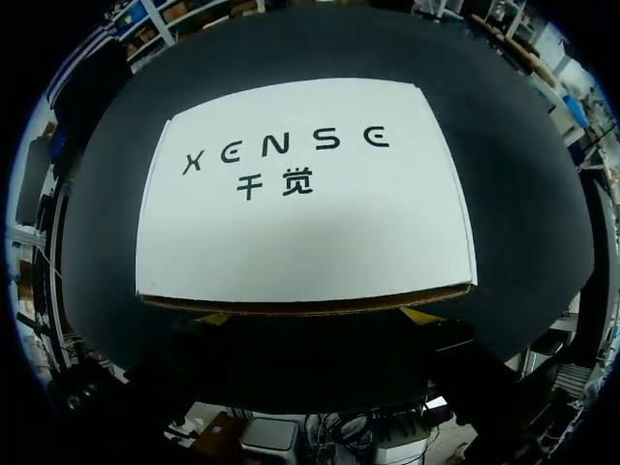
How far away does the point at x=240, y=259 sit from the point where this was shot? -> Looks like 0.083 metres.
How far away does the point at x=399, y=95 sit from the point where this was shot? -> Looks like 0.096 metres.
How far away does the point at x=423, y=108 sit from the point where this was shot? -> Looks like 0.095 metres.
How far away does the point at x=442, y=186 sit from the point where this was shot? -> Looks like 0.091 metres.
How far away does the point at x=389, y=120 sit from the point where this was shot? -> Looks like 0.092 metres.
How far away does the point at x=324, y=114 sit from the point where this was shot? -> Looks like 0.094 metres.
